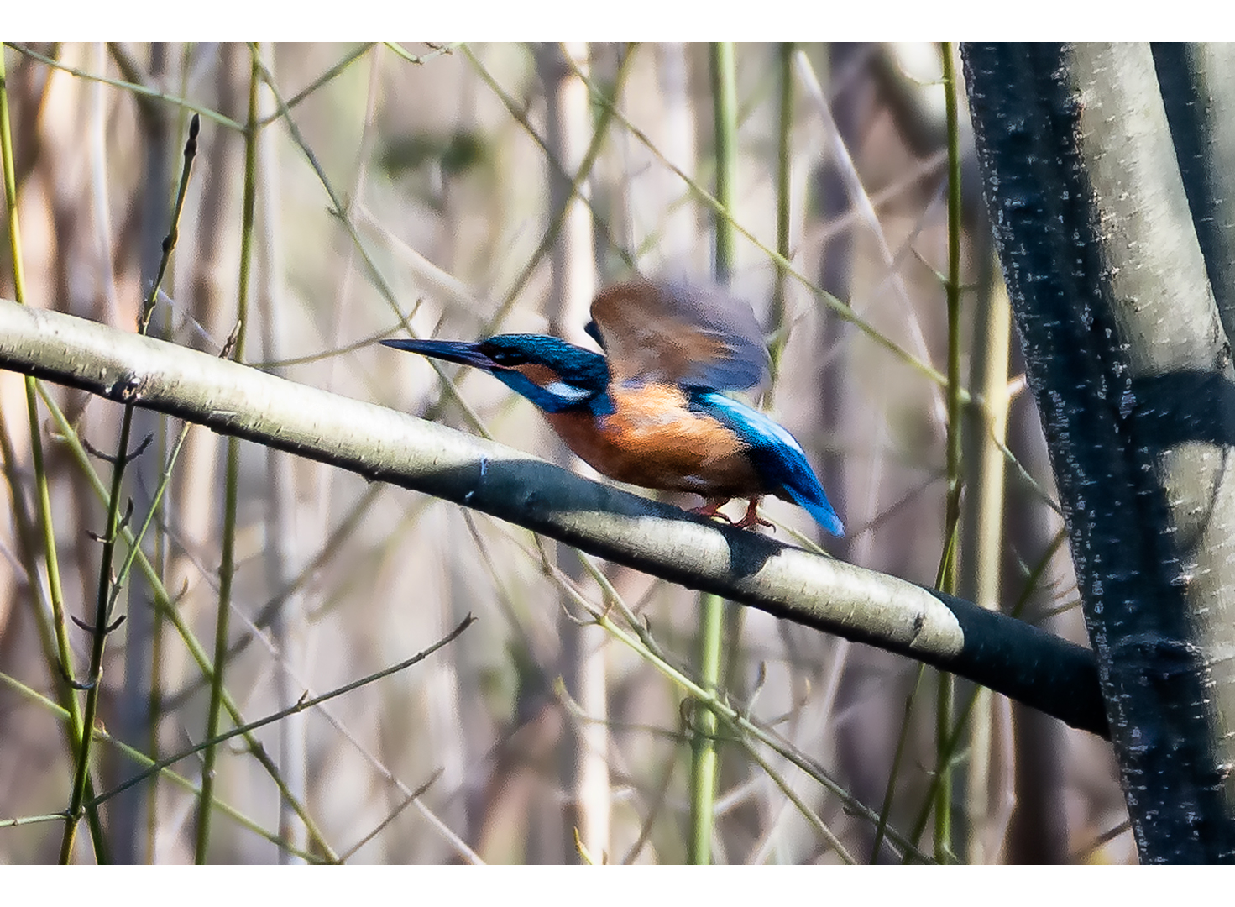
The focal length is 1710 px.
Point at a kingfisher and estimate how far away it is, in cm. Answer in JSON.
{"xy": [660, 395], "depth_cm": 56.6}
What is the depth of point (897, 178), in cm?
64.2
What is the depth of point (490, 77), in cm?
62.1
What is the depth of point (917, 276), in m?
0.652
